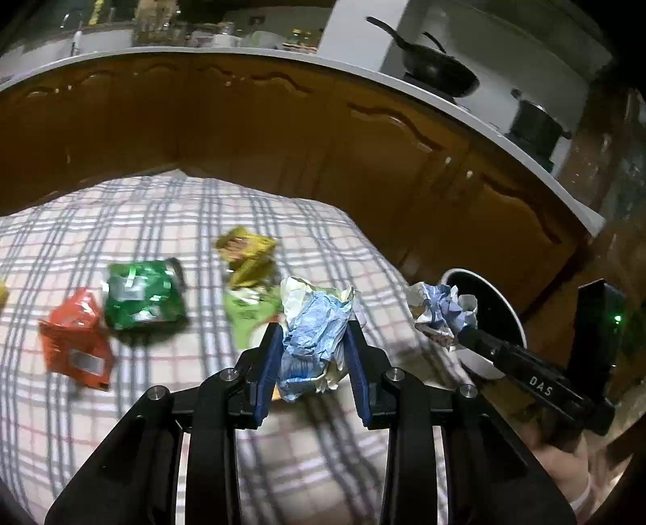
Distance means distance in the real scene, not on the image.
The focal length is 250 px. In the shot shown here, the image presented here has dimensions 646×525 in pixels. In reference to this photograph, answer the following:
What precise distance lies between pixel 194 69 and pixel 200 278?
1318 millimetres

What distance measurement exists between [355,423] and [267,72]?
1040mm

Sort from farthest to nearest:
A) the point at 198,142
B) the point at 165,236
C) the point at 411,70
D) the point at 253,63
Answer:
the point at 198,142 > the point at 253,63 > the point at 411,70 > the point at 165,236

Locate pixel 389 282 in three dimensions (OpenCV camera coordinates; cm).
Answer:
(10.3, 2.1, 31.6)

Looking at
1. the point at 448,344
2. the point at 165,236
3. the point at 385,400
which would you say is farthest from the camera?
the point at 165,236

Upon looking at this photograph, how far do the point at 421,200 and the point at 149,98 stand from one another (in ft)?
4.337

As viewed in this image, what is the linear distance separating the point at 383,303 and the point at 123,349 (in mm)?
285

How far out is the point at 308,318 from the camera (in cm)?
11.8

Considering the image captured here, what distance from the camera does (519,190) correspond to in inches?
18.59

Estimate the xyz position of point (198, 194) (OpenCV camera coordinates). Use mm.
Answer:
(-216, -138, 429)

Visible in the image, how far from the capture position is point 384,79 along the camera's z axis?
0.531 m

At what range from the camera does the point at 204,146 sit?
1080 millimetres

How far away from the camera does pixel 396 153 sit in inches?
25.22

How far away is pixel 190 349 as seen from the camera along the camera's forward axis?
18.8 centimetres

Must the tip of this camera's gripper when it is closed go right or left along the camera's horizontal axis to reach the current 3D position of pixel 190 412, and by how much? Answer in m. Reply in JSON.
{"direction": "left", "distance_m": 0.038}

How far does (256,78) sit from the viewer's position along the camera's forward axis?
75.5cm

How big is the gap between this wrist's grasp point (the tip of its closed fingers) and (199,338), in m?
0.122

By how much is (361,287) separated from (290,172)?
2.302 ft

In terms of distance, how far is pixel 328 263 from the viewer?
32.0cm

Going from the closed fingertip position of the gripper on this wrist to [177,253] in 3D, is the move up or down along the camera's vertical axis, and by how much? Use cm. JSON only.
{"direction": "up", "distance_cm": 4.9}

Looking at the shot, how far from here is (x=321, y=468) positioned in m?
0.145

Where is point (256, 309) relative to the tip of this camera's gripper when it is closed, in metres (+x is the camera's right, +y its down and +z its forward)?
(-0.047, 0.003, 0.084)

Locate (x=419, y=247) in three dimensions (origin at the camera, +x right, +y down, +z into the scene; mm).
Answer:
(340, -59, 732)

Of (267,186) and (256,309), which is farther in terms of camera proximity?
(267,186)

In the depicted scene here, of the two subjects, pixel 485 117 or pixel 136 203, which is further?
pixel 485 117

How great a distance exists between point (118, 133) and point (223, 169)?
626 mm

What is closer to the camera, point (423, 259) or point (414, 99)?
point (414, 99)
